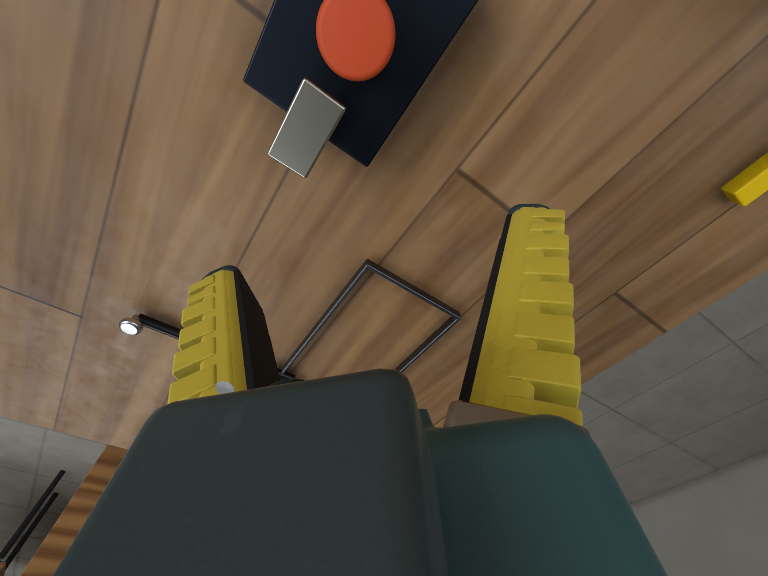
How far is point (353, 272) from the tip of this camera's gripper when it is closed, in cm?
21.8

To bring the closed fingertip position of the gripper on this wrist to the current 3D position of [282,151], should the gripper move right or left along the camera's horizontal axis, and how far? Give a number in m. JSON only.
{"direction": "left", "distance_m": 0.063}

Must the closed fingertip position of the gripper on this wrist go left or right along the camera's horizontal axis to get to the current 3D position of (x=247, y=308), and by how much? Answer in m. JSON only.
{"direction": "left", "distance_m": 0.044}

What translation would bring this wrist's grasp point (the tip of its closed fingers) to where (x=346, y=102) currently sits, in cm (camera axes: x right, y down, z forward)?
(-2.1, -11.8, 9.1)

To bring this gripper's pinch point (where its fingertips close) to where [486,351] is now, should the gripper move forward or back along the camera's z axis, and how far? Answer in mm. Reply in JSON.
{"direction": "back", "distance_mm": 66}

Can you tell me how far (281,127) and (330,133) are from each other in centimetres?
3.1

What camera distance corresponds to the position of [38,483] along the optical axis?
2156 millimetres

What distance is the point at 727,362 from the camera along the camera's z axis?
1584 mm

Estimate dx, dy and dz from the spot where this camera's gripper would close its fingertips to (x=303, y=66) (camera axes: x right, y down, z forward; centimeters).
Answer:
(-4.8, -13.4, 7.8)

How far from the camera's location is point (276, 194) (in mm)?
306

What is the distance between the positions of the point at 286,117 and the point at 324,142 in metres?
0.027

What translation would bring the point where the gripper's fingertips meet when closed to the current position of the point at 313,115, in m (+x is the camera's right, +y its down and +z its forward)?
(-0.040, -0.099, 0.072)

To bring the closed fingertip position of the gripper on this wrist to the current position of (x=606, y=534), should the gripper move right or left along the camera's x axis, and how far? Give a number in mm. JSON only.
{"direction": "right", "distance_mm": 29}

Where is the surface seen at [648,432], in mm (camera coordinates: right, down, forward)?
(1507, 823, 1932)

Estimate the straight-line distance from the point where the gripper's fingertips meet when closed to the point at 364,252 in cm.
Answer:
20.4

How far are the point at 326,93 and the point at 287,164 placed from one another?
0.171 feet

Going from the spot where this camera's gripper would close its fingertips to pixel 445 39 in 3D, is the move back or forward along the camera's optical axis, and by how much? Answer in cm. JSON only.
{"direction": "forward", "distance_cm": 7.1}

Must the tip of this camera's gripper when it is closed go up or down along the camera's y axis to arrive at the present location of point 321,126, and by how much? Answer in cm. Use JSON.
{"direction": "up", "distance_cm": 9.4}

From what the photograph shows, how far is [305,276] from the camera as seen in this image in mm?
360

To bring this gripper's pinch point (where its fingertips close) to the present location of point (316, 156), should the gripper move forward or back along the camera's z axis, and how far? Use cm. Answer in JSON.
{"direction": "forward", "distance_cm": 8.7}
